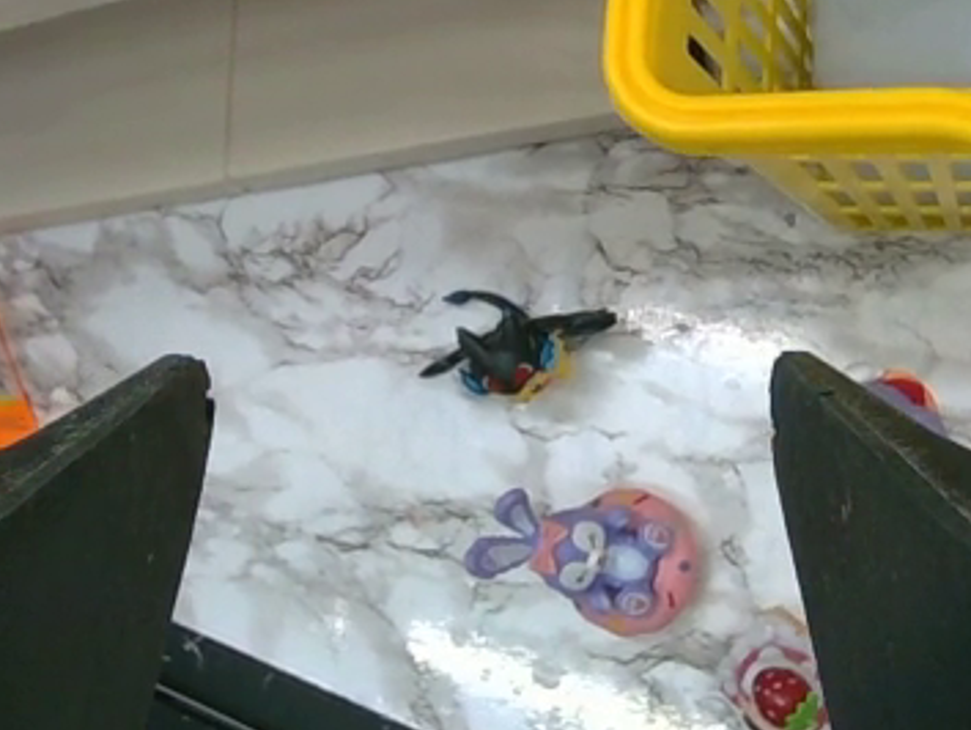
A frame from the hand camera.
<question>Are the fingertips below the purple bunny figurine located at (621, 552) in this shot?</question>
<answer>no</answer>
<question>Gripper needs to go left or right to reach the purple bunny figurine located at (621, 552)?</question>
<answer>right</answer>
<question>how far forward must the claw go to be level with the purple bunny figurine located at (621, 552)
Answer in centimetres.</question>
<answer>11.3 cm</answer>
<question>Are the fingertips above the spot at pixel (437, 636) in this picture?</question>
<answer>yes</answer>
